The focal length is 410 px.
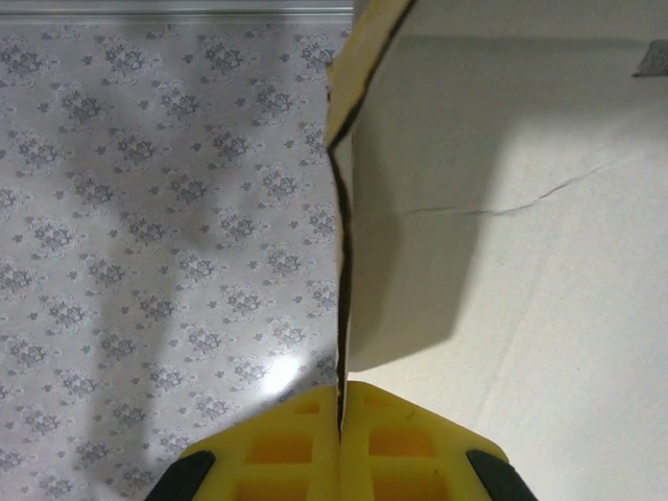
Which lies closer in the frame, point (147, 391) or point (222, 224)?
point (222, 224)

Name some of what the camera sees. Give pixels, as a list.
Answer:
- yellow cardboard paper box (501, 209)

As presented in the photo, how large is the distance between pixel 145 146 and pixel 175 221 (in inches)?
4.37

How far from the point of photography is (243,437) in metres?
0.069

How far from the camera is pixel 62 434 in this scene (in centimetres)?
63.4

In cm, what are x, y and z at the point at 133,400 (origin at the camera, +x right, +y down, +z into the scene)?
(-31.8, 23.5, 63.5)

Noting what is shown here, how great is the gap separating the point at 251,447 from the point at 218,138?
55.9 cm

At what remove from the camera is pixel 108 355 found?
2.024 ft

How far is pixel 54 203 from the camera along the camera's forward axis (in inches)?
22.26

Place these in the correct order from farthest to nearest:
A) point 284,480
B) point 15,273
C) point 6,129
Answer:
point 15,273
point 6,129
point 284,480

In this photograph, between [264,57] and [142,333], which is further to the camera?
[142,333]

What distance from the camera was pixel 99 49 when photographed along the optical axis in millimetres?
533

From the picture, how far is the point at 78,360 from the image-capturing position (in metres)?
0.614

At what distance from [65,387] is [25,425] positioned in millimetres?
88

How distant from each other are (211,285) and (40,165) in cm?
28.3

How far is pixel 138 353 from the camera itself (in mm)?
621

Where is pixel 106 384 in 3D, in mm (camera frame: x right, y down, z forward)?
(-354, 207, 626)

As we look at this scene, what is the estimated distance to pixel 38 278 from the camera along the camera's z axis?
0.583 meters
